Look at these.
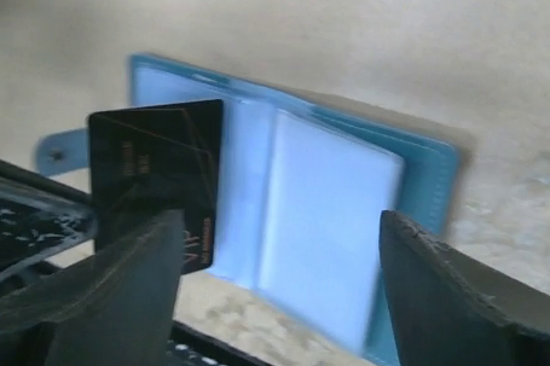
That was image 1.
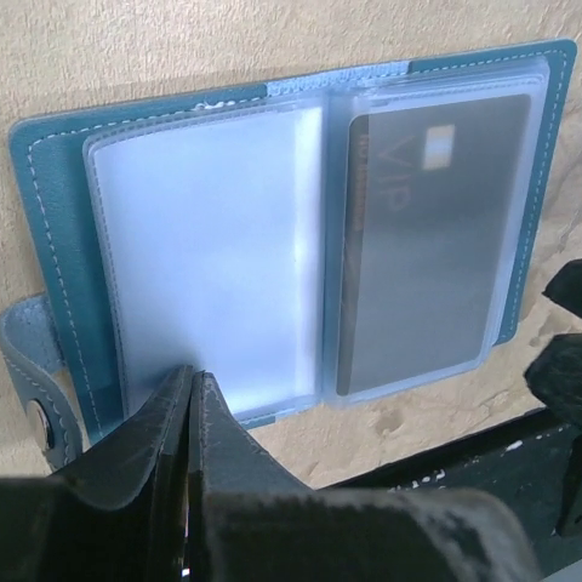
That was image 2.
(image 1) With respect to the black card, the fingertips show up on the right side of the frame.
